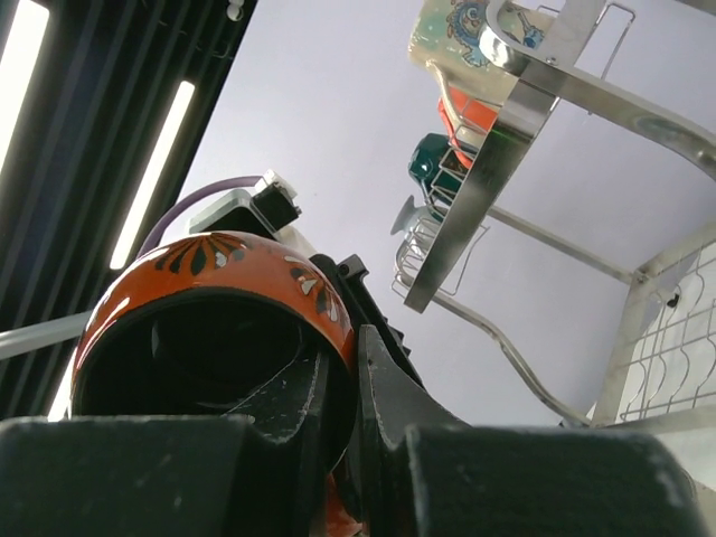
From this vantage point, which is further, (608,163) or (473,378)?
(473,378)

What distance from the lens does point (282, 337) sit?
147 mm

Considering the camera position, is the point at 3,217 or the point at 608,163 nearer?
the point at 608,163

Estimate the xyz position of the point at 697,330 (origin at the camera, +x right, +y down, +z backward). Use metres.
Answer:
(0.454, 0.078, -0.579)

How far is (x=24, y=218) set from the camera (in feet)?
5.79

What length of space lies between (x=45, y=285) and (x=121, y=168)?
668mm

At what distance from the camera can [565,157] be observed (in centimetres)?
77.6

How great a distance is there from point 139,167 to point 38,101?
0.62 meters

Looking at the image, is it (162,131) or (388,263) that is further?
(162,131)

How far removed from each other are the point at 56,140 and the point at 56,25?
41.9 cm

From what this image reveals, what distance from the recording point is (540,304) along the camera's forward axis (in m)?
0.82

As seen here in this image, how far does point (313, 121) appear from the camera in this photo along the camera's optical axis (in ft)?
2.82

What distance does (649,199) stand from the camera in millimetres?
753

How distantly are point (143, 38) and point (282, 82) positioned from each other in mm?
1516

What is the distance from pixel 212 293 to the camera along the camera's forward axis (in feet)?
0.34

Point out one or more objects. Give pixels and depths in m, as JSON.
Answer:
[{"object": "cup", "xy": [213, 291], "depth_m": 0.105}]

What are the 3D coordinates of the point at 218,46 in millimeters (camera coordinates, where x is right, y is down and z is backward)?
(-801, -1298, -2499)

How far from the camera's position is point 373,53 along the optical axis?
81.7cm
